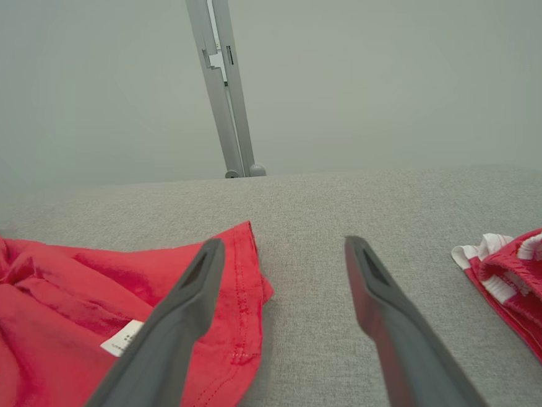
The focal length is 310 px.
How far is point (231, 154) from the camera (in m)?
0.741
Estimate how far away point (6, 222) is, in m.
0.402
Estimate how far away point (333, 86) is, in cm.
63.0
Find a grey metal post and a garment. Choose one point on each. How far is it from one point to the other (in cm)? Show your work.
Grey metal post: at (219, 94), depth ≈ 66.1 cm
Garment: at (64, 309), depth ≈ 21.9 cm
Difference in the image plane ≈ 34.2 cm
Depth difference = 66.1 - 21.9 = 44.2 cm
Distance = sqrt(difference in the image plane^2 + depth difference^2) = sqrt(34.2^2 + 44.2^2) = 55.9 cm
